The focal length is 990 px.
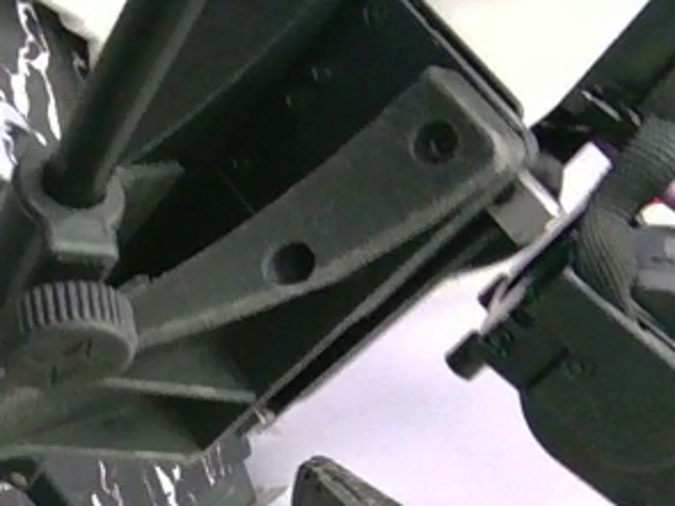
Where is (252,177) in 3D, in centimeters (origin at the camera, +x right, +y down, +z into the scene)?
(-1.7, -1.5, 20.1)

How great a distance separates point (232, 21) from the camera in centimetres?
19.6

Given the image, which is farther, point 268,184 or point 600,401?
point 600,401

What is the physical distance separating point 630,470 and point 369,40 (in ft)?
0.48

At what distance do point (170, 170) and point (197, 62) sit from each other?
0.84 inches

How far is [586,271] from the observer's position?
273mm

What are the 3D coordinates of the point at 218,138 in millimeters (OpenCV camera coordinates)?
(-24, -23, 199)

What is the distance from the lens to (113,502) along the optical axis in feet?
1.61

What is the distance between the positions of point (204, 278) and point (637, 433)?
144 millimetres

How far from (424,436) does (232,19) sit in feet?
1.60

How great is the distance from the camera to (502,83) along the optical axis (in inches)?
8.20

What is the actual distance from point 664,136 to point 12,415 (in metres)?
0.17

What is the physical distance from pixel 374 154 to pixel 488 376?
1.486 feet

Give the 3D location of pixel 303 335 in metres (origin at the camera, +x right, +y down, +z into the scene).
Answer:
(-0.008, 0.017, 0.211)

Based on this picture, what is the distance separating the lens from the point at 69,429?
0.20 m

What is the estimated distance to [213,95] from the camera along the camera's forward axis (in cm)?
19.4

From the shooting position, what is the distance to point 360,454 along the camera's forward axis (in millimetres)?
669

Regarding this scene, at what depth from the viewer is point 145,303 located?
0.17m

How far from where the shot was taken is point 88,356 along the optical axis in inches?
6.22
